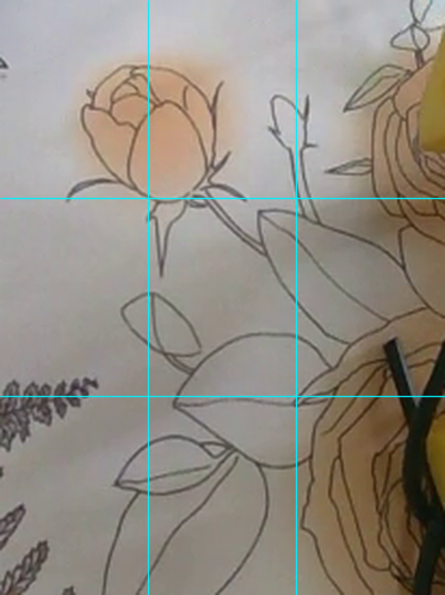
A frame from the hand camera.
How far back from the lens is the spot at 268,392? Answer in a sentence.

Judging by eye, the spot at 268,392 is 9.7 centimetres from the camera.

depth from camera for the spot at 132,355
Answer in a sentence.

From where the picture was taken, the spot at 132,355 is about 9.7 centimetres away.

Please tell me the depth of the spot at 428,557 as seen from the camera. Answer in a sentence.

The camera is separated from the spot at 428,557 by 9.2 centimetres.

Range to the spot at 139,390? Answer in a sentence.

Looking through the camera, the spot at 139,390 is about 9.6 centimetres away.

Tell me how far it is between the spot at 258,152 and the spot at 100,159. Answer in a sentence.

In the real scene, the spot at 258,152 and the spot at 100,159 are separated by 2.0 centimetres, point to point.

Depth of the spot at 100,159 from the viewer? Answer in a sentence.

In camera coordinates, the spot at 100,159 has a depth of 10.3 centimetres.

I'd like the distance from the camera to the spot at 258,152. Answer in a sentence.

The distance from the camera to the spot at 258,152 comes out to 10.5 centimetres.

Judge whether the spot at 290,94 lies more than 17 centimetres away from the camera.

No

